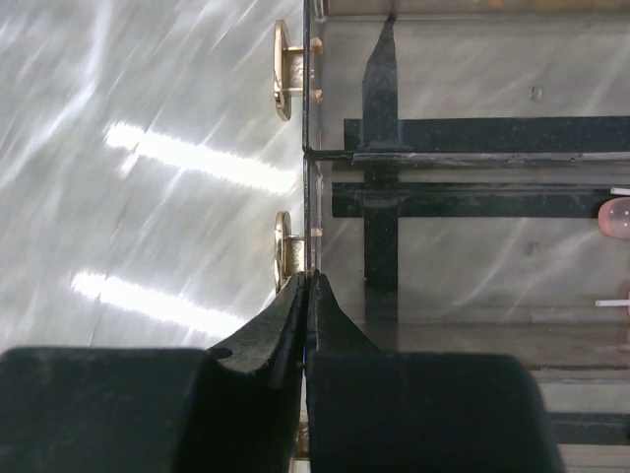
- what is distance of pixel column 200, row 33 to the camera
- 7.8 inches
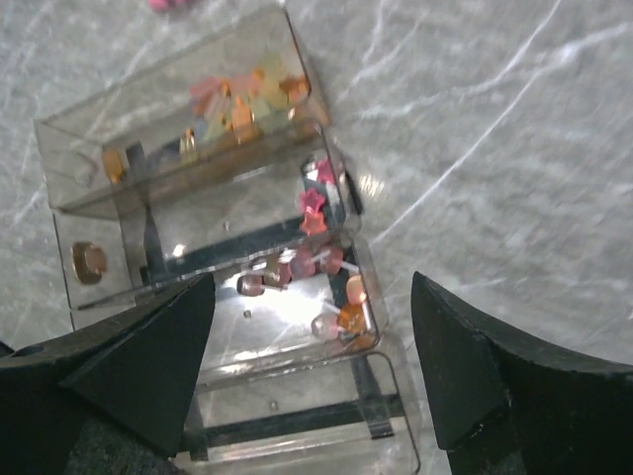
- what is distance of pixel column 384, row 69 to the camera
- 12.3 inches
